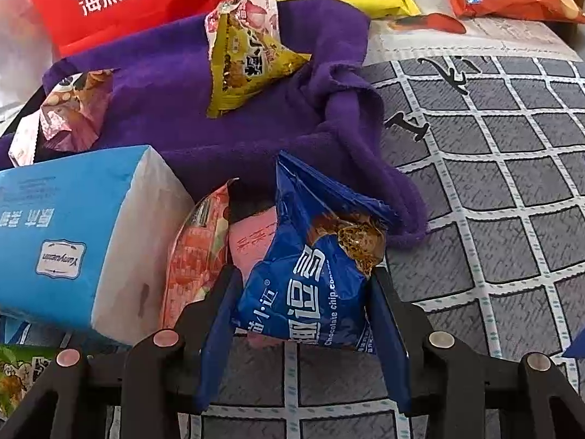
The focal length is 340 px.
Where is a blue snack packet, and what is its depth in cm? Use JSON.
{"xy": [304, 294], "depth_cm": 10.0}
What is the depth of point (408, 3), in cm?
29.7
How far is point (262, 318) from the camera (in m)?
0.100
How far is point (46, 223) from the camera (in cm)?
11.5
